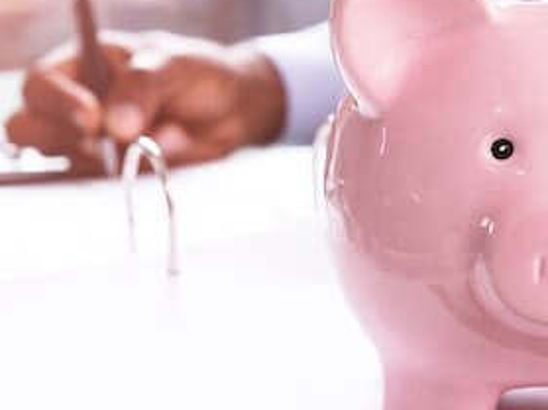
Query: Estimate the distance from the camera to the metal binder ring at (128,189). Reply in plain English.
Result: The depth of the metal binder ring at (128,189) is 72.6 cm.
Query: Distance of the pen at (93,61) relative to the metal binder ring at (128,189)? Reply in plain English.
Result: The real-world distance between the metal binder ring at (128,189) and the pen at (93,61) is approximately 19.6 cm.
